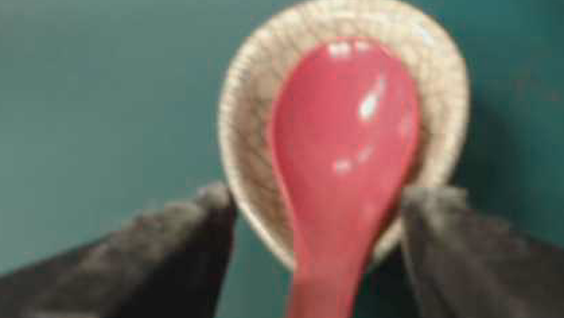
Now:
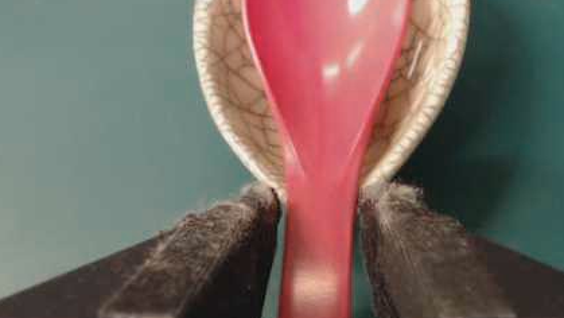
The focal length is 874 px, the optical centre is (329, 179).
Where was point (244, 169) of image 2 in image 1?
[253, 233]
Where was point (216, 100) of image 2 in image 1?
[235, 172]
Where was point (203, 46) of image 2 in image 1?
[228, 125]
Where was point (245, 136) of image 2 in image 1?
[259, 207]
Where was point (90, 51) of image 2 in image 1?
[121, 123]
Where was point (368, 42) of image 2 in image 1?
[375, 133]
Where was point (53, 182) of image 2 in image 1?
[76, 237]
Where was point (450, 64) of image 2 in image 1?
[448, 157]
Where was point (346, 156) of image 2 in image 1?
[350, 231]
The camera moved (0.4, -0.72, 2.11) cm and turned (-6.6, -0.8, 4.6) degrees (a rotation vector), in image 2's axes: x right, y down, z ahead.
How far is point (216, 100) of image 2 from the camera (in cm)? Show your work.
Match in image 1: (235, 172)
Lens distortion: small
With the camera's turn undone = (235, 172) rotated by (6.6, 0.8, -4.6) degrees = (242, 78)
Disparity in x = 242 - 216 = 26 px
Pixels from centre = 242 - 329 = -87 px
Depth = (focal length · move right - pixels from centre · move ahead) / disparity = (874 · 0.4 - (-87) · 2.11) / 26 = (349.6 - (-183.57)) / 26 = 533.17 / 26 = 20.5 cm
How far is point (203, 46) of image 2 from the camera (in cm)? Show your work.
Match in image 1: (228, 125)
Lens distortion: small
With the camera's turn undone = (228, 125) rotated by (6.6, 0.8, -4.6) degrees = (231, 31)
Disparity in x = 231 - 203 = 28 px
Pixels from centre = 231 - 329 = -98 px
Depth = (focal length · move right - pixels from centre · move ahead) / disparity = (874 · 0.4 - (-98) · 2.11) / 28 = (349.6 - (-206.78)) / 28 = 556.38 / 28 = 19.9 cm
